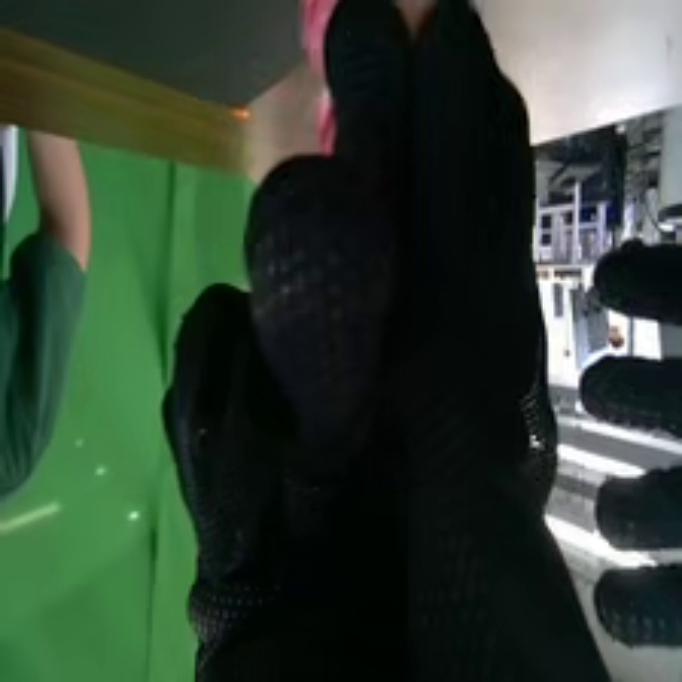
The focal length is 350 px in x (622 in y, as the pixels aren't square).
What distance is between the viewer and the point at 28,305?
1.967 feet

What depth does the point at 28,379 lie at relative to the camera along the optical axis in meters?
0.601

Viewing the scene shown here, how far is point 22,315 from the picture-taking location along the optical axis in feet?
1.964

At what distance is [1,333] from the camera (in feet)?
1.901

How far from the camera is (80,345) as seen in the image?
81.3cm
